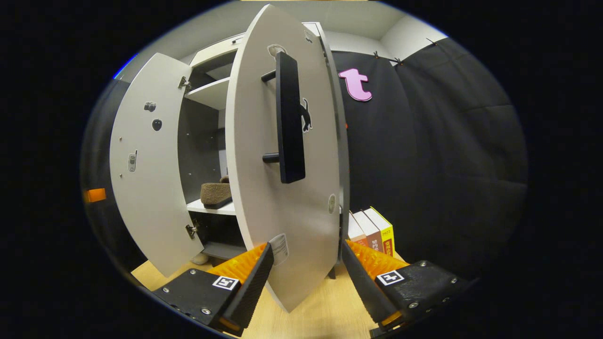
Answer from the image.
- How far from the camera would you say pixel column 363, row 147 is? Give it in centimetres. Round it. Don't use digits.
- seventy-seven centimetres
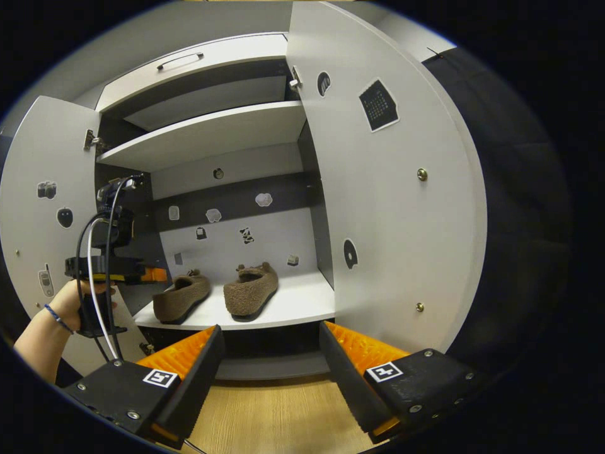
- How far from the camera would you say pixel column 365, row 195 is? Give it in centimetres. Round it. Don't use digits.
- nineteen centimetres
